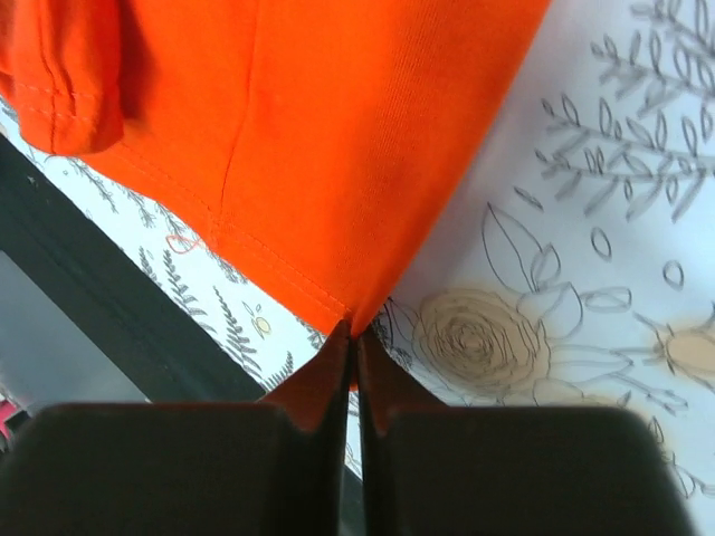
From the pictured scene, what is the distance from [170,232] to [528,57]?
0.152 m

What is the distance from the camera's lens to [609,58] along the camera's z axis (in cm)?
8.1

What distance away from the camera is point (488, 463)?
0.031m

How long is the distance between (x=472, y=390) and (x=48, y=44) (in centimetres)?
14.9

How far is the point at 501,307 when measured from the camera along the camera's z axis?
0.119 metres

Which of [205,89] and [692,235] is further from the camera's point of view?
[205,89]

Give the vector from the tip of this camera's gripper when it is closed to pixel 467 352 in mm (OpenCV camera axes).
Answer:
(35, 5, -16)

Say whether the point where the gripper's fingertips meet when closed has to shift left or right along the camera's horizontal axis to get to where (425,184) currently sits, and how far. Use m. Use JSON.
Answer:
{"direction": "right", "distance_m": 0.018}

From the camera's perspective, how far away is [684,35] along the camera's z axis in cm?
7.4

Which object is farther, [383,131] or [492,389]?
[492,389]

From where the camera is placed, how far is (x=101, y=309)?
0.266 meters

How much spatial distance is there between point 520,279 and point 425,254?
26mm

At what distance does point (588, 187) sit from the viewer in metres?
0.093

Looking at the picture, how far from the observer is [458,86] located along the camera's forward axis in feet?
0.310

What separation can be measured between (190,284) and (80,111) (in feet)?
0.309

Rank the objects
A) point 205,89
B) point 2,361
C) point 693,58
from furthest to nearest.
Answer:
point 2,361 → point 205,89 → point 693,58

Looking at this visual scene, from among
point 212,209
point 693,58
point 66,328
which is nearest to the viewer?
point 693,58

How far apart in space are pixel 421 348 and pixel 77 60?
0.409 ft

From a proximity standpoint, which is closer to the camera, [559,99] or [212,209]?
[559,99]

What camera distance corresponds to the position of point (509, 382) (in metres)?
0.130

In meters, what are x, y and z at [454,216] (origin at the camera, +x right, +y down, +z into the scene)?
(0.025, -0.015, 0.113)

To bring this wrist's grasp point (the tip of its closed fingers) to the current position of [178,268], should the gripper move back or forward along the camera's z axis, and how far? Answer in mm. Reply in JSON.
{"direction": "forward", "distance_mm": 47}

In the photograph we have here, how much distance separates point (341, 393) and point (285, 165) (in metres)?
0.073

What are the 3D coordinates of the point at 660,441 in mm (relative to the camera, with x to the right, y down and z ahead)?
(79, 44, 114)

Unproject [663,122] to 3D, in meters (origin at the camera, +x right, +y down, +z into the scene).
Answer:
(0.057, -0.028, 0.081)

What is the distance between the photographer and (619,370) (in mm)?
110

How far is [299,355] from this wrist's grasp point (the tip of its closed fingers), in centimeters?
4.0
